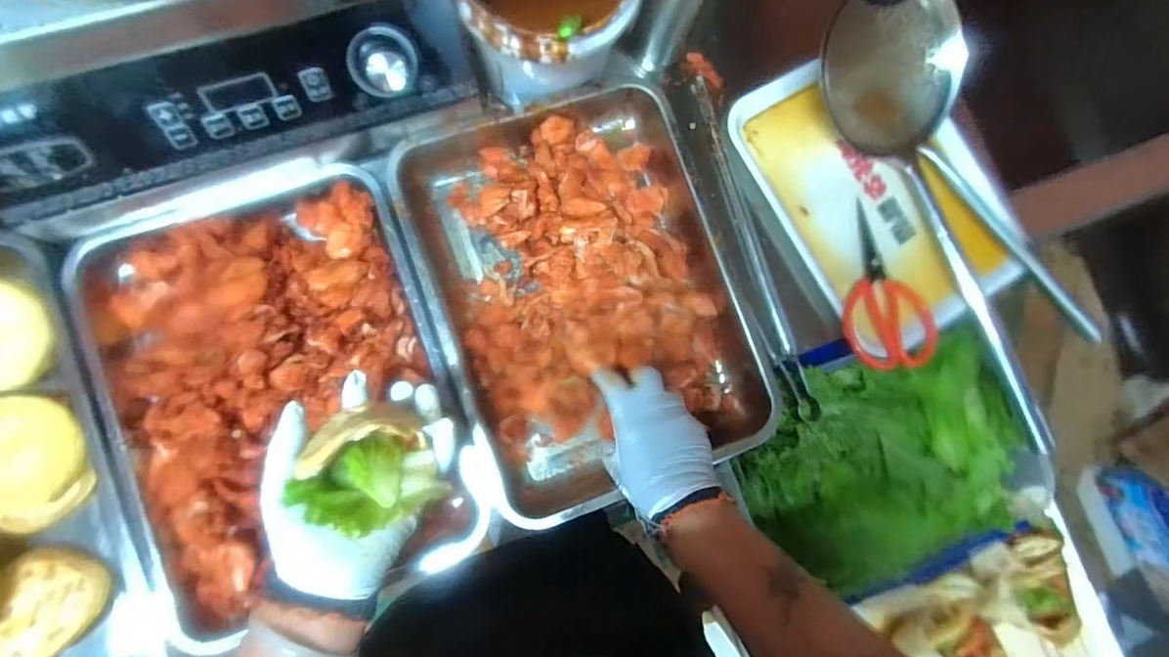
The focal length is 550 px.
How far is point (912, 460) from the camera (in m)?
0.599
